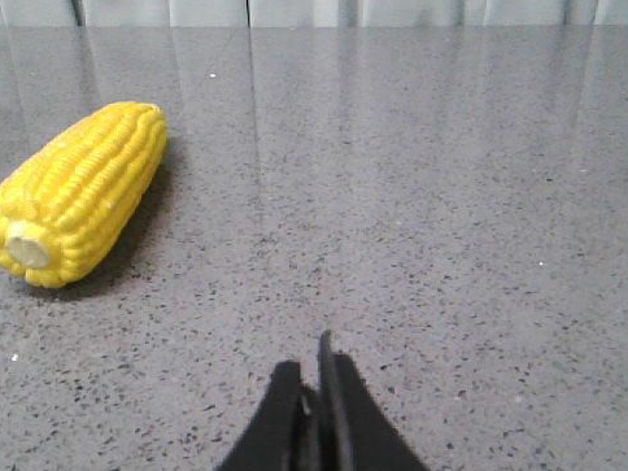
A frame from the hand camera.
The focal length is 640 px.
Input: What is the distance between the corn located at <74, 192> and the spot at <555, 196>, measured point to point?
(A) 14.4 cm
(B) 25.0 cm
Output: (B)
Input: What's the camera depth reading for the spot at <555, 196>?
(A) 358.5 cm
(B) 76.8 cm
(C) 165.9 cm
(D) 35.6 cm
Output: (D)
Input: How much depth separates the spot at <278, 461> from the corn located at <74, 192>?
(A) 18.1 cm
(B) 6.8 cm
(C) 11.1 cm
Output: (A)
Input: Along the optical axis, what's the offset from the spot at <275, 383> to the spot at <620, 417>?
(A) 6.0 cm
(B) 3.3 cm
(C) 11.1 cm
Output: (C)
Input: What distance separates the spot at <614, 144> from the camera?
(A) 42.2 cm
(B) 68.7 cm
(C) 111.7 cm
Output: (A)
